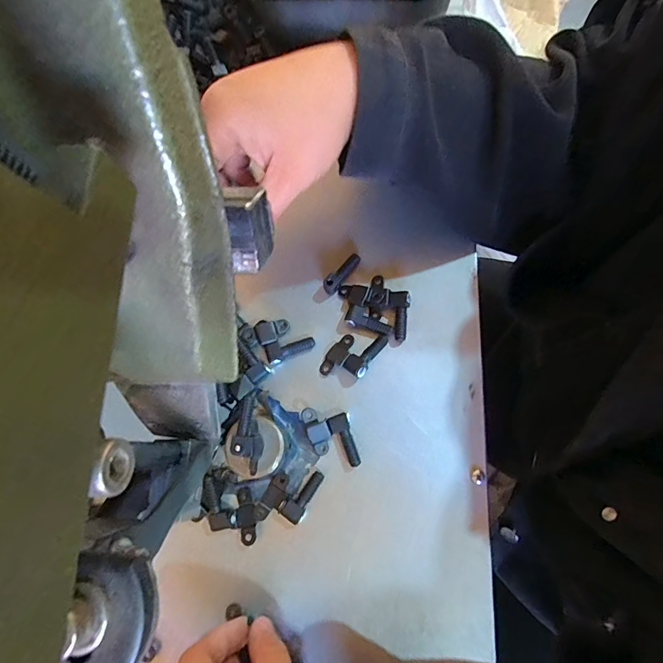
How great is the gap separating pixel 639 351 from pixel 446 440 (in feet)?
0.408

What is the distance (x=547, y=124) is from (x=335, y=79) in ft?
0.436

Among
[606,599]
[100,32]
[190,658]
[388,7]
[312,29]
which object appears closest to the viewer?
[100,32]

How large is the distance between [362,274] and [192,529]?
213 mm

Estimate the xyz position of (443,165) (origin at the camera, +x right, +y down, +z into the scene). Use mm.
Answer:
(68, -101, 249)

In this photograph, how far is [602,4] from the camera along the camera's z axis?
0.268 m

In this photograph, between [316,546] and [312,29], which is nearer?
[316,546]

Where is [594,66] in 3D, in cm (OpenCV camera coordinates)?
(15.9, -16.1, 24.7)

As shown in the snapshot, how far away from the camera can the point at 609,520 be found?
24.5 cm

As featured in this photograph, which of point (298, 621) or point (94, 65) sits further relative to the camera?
point (298, 621)

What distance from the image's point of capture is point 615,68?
0.236m

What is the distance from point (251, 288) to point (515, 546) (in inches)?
13.92

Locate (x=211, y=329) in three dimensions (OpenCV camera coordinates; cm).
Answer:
(-3.6, -0.1, 12.4)

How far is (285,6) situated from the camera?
0.319 meters

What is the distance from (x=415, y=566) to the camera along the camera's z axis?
263 millimetres

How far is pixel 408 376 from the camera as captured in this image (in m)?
0.294

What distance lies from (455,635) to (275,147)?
1.006ft

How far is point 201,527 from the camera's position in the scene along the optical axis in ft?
0.910

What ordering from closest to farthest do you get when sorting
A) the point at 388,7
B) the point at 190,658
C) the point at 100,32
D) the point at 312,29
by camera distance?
the point at 100,32, the point at 190,658, the point at 388,7, the point at 312,29

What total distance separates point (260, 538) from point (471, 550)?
137 mm

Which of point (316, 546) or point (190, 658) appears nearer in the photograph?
point (190, 658)

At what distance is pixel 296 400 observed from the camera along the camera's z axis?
29.5 cm

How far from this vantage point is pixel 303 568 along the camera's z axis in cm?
26.8
